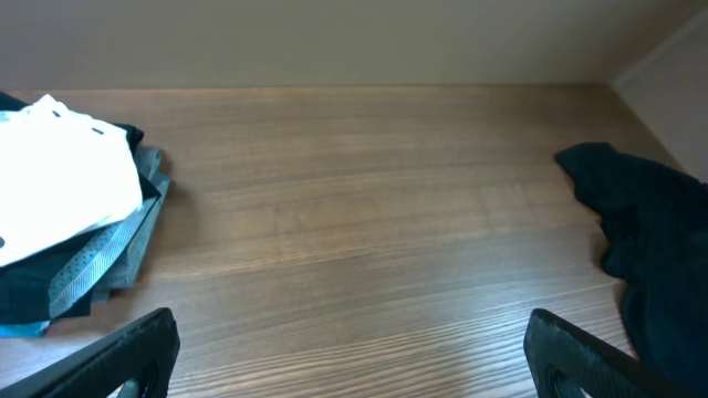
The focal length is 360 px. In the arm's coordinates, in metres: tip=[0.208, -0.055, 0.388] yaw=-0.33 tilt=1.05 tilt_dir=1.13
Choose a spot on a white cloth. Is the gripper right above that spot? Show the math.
White cloth: at (70, 182)
Where the gripper would land: below the image
Gap right in the image ≈ -0.263 m
Gap up in the image ≈ 0.200 m
Image right, in the arm's axes = (cos(yaw), sin(yaw)) = (cos(-0.33), sin(-0.33)) = (0.946, -0.324)
Image up, in the arm's axes = (-sin(yaw), cos(yaw)) = (0.324, 0.946)
Move = gap right * image right + gap up * image up = -0.263 * (0.946, -0.324) + 0.200 * (0.324, 0.946) = (-0.184, 0.274) m
Goal = tip + move = (0.208, -0.055) + (-0.184, 0.274) = (0.024, 0.219) m
Distance to move = sqrt((-0.184)^2 + 0.274^2) = 0.330 m
Lined up (within 0.02 m)? 0.330 >= 0.02, so no
